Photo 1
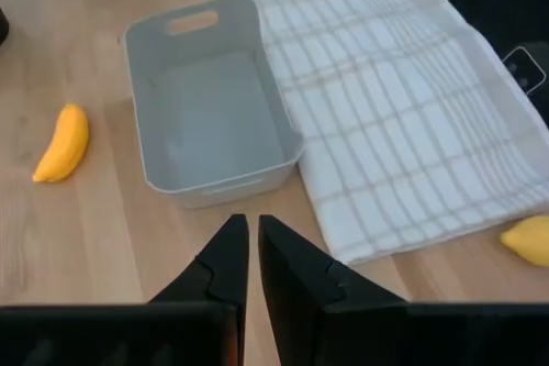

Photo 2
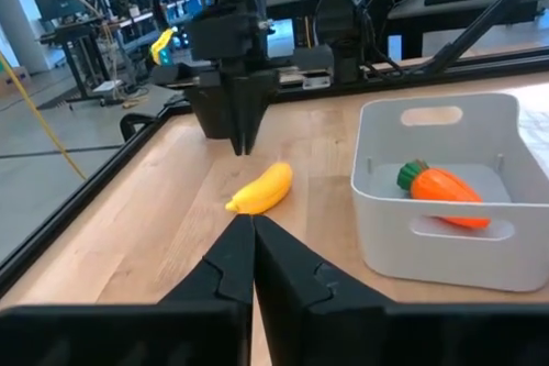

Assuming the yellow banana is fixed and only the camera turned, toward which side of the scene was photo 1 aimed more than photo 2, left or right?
Right
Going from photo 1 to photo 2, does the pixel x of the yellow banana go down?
No
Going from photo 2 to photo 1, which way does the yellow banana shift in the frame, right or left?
Left
